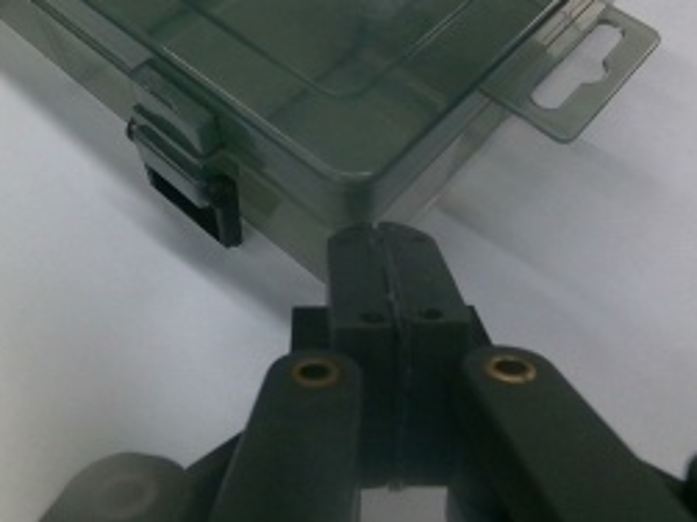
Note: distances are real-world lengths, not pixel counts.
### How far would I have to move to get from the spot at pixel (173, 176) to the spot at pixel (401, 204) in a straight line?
5 cm

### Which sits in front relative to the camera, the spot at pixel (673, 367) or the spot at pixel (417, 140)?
the spot at pixel (417, 140)

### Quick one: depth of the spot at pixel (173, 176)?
12 cm

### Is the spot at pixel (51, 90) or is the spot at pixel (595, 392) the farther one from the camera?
the spot at pixel (51, 90)

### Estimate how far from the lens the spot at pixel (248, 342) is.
13 cm

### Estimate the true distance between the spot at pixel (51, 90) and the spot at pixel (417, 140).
11 cm

